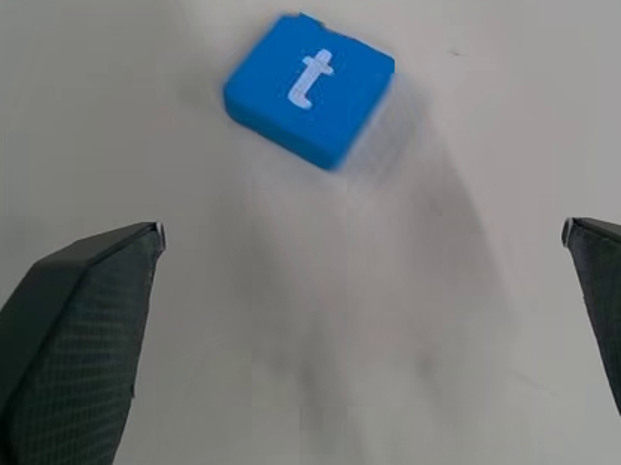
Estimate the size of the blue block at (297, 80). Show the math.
Real size ≈ 3.5 cm
Opposite edges: (248, 54), (367, 118)
Size in the image = sqrt((367 - 248)^2 + (118 - 54)^2) = 135 px
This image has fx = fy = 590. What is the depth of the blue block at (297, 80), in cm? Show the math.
Distance = focal length * real size / size in the image = 590 * 3.5 / 135 = 15.3 cm
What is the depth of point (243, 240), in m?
0.138
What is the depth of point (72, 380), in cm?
6.7
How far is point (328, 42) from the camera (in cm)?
15.1
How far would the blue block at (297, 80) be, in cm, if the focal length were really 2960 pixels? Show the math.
Distance = focal length * real size / size in the image = 2960 * 3.5 / 135 = 76.7 cm
